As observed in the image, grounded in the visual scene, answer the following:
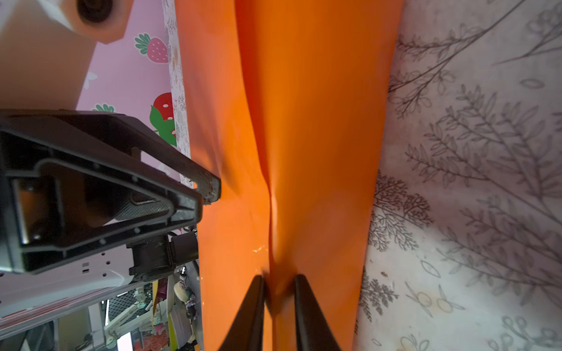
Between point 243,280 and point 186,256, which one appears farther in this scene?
point 186,256

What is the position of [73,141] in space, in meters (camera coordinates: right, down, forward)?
(-0.089, -0.014, 0.087)

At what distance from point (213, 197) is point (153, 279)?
1.319ft

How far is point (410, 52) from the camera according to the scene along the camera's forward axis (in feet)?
0.328

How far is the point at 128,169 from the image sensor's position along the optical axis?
9.3 centimetres

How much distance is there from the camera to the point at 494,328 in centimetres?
9.1

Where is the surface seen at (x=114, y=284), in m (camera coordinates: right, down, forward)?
(-0.291, 0.178, 0.359)

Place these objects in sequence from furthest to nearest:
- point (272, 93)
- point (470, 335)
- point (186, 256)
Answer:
point (186, 256) > point (470, 335) > point (272, 93)

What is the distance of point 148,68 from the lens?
23.98 inches

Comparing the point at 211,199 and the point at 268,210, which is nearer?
the point at 268,210

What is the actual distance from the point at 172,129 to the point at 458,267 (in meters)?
0.766

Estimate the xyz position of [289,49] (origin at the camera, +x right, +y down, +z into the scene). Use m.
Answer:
(0.003, -0.040, 0.069)

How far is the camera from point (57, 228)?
0.095 m

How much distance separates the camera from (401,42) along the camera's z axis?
0.338 ft

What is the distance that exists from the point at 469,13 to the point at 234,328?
0.462ft

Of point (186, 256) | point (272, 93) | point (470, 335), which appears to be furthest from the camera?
point (186, 256)

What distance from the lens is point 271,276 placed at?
0.088m

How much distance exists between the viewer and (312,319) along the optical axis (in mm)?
68

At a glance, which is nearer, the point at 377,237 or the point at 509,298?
the point at 509,298

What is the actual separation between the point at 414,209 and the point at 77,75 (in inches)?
7.88

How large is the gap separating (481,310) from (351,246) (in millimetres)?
58

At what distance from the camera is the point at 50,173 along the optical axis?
0.287 ft

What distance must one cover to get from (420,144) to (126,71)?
0.753 m
